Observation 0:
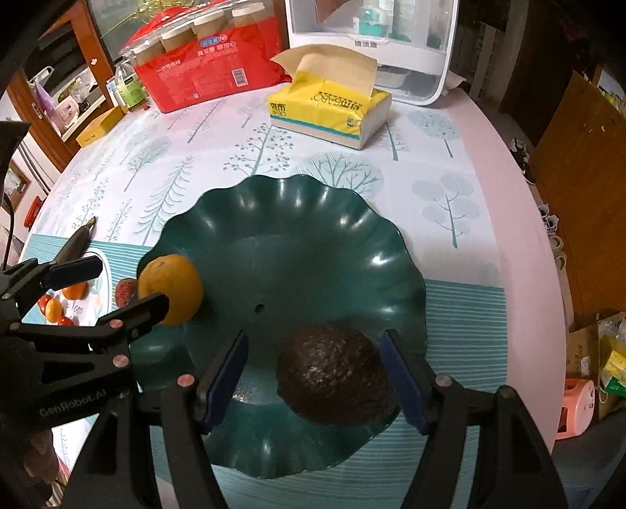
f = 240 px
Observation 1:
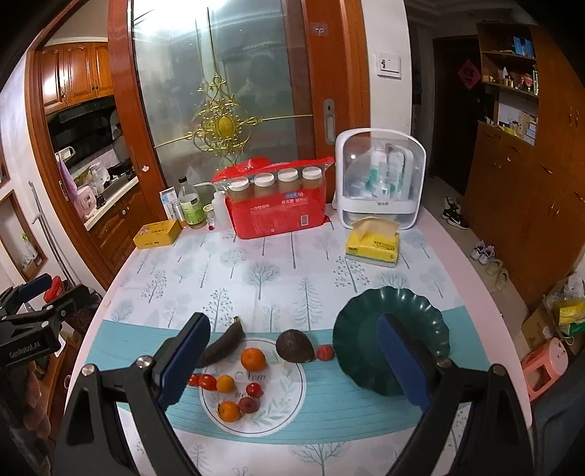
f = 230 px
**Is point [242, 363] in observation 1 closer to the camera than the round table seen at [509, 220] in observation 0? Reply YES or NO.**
NO.

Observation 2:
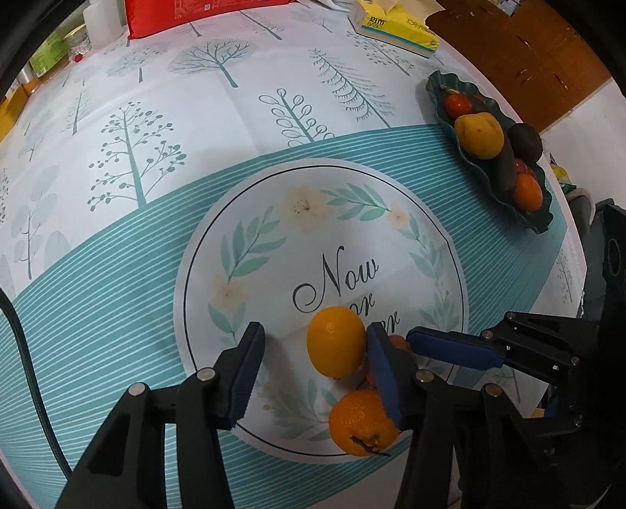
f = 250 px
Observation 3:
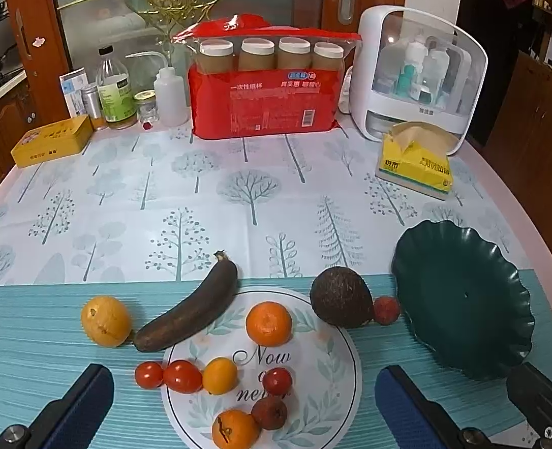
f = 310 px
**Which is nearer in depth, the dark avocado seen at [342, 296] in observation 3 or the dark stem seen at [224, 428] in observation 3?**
The dark stem.

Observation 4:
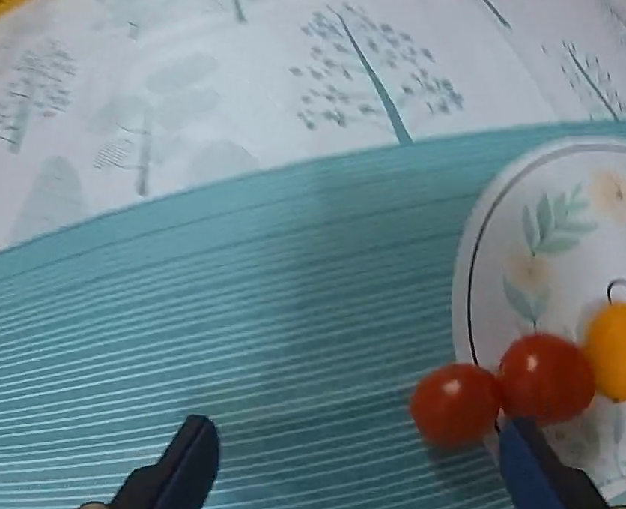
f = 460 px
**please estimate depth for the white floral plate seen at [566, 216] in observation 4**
Roughly 7.2 inches.

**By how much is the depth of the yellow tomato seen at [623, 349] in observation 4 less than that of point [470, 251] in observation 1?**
54.1 inches.

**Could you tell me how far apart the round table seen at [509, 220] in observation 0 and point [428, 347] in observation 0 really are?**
Roughly 7.4 inches.

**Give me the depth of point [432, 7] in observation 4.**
Roughly 10.4 inches.

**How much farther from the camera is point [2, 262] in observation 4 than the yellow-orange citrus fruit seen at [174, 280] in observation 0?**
2.4 inches.

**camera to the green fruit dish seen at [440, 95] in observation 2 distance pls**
Roughly 8.4 inches.

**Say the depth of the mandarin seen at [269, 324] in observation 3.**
Roughly 11.2 inches.

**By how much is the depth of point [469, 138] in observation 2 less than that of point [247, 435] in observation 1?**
3.7 inches.

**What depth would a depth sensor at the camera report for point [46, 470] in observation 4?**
Roughly 6.1 inches.

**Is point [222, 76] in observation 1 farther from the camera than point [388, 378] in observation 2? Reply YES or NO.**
YES.

